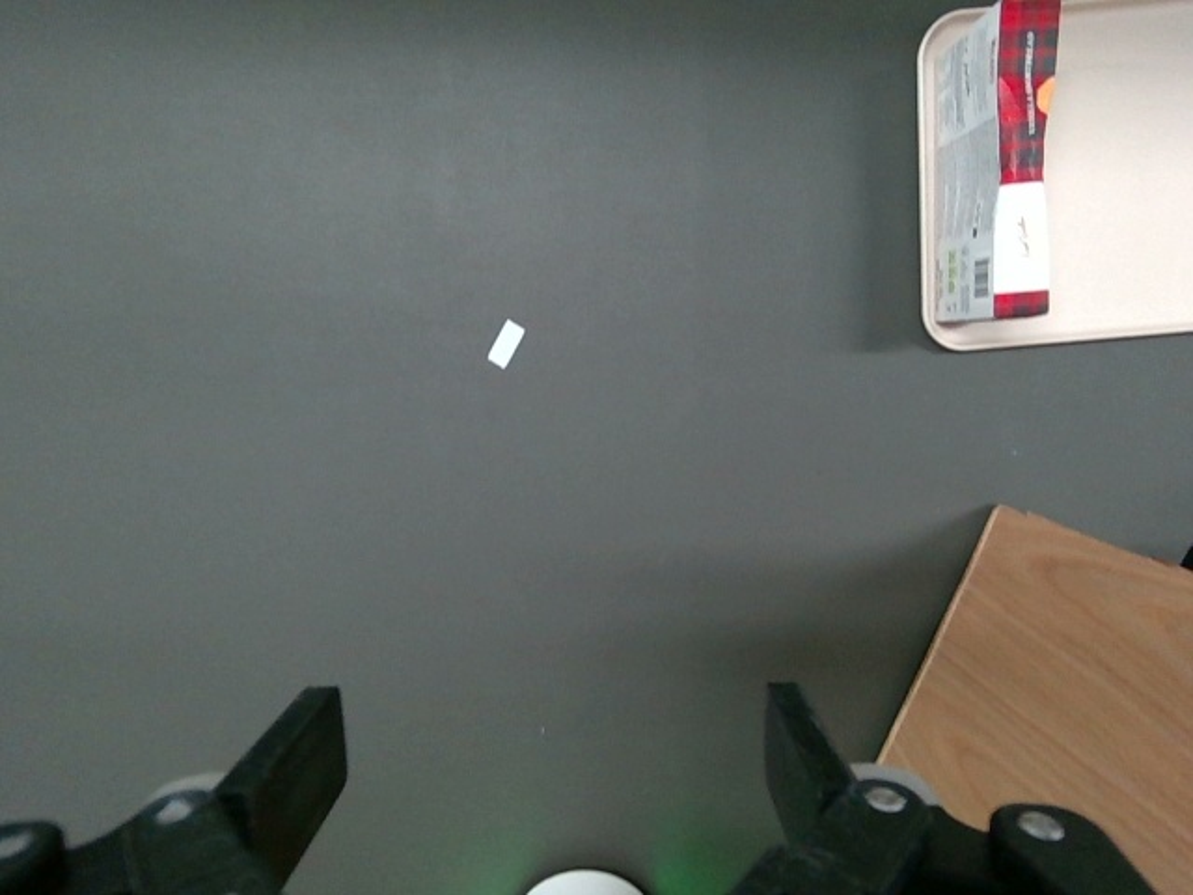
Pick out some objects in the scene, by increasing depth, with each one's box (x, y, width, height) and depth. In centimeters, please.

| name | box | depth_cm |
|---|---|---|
| red plaid box | [934, 0, 127, 323] | 49.2 |
| beige tray | [919, 0, 274, 351] | 58.7 |
| small white rectangle | [488, 319, 38, 50] | 61.4 |

